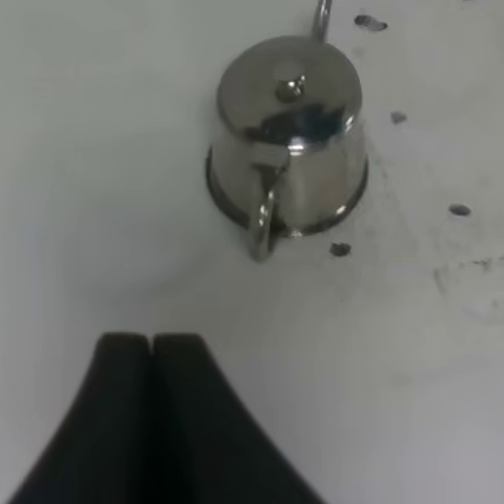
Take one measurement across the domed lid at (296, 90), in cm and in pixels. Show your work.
Actual size ~ 7.1 cm
Opposite edges: (236, 135), (344, 56)
Size in pixels = sqrt((344 - 236)**2 + (135 - 56)**2) = 134 px
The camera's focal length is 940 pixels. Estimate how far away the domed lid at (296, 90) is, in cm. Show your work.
Depth = focal length * actual size / size in pixels = 940 * 7.1 / 134 = 49.8 cm
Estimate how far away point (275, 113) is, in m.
0.474
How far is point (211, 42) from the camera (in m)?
0.610
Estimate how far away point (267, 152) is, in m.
0.469
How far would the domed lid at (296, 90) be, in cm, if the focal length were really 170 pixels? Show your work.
Depth = focal length * actual size / size in pixels = 170 * 7.1 / 134 = 9.0 cm
